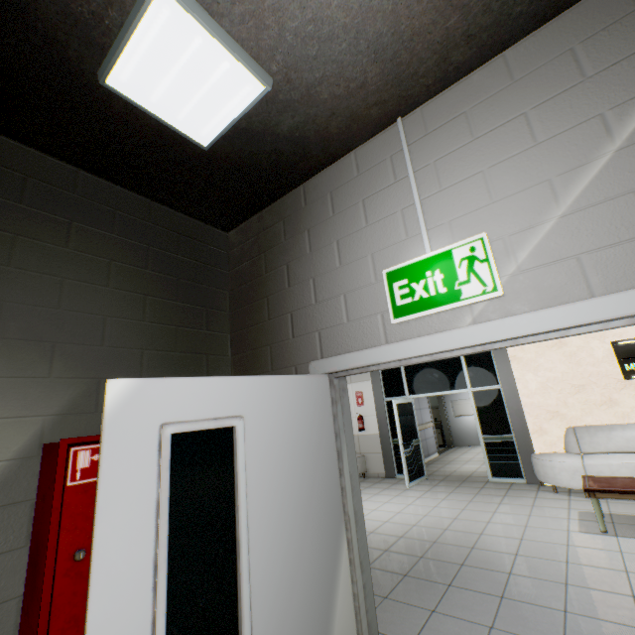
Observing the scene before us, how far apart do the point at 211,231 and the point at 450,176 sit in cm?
173

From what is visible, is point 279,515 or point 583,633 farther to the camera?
point 583,633

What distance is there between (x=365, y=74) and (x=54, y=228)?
171cm

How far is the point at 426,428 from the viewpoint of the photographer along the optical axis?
10.8 meters

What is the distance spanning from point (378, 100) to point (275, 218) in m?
0.96

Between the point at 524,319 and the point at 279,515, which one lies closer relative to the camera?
the point at 524,319

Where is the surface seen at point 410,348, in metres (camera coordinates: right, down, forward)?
(0.42, 0.14, 1.44)

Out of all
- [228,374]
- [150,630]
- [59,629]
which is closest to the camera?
[150,630]

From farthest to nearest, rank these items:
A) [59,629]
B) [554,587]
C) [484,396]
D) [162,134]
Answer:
[484,396] → [554,587] → [162,134] → [59,629]

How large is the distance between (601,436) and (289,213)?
726 centimetres

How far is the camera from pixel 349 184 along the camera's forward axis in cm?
185

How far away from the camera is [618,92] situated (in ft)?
3.74

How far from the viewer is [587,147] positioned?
1170 millimetres

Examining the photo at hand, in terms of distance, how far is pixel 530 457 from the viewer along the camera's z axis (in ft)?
21.9

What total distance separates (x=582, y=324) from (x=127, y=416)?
1.60 metres

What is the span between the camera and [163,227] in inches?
83.4

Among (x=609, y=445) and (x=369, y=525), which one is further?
(x=609, y=445)

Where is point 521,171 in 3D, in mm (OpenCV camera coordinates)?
(832, -597, 1296)

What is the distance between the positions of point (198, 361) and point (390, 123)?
1.81 meters

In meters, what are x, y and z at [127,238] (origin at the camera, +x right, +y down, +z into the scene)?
(-1.14, -0.47, 1.91)

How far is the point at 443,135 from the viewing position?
5.04 ft

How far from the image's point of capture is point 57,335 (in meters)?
1.52

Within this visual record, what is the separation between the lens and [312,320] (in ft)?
6.11
